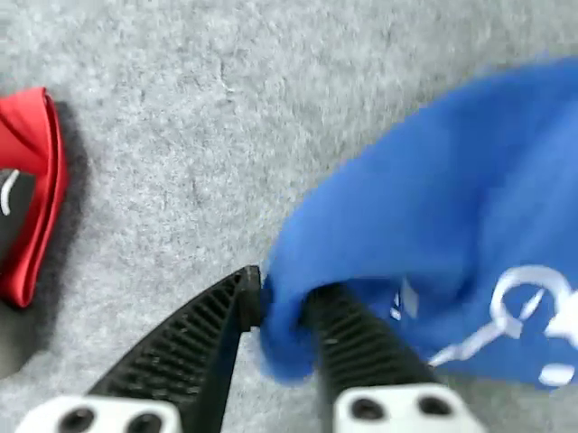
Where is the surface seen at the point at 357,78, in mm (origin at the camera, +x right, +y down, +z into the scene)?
(42, -71, 219)

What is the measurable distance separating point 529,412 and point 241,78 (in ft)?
0.741

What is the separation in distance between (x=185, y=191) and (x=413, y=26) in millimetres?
150

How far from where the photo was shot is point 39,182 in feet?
0.687

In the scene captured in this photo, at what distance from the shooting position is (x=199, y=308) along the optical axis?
11.0 centimetres

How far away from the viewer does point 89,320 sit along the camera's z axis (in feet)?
0.719

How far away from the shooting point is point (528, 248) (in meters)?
0.157

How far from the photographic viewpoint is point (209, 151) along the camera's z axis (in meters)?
0.221

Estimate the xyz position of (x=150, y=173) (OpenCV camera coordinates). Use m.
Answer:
(-0.068, -0.020, 0.221)

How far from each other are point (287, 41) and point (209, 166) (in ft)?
0.260

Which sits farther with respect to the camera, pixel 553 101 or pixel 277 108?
pixel 277 108

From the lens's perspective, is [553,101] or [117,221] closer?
[553,101]

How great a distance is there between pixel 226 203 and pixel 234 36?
0.090 m

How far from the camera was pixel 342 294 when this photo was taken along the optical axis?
117 mm

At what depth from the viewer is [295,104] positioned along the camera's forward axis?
0.220 meters

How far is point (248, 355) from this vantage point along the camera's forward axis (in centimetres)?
21.5

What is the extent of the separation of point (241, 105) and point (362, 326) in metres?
0.152

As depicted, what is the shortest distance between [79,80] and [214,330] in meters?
0.184

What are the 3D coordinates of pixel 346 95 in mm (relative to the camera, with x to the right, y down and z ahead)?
(37, -62, 219)

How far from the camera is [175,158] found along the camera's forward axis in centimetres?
22.1

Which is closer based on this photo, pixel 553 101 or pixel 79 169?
pixel 553 101
